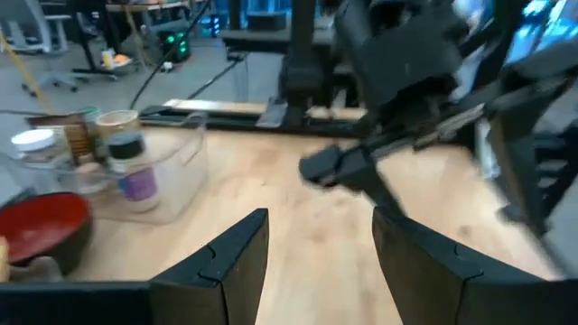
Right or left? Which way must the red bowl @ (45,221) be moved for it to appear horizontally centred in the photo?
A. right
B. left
A
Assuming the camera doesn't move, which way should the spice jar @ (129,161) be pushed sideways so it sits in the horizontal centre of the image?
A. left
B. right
B
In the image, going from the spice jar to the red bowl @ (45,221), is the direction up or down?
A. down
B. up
A
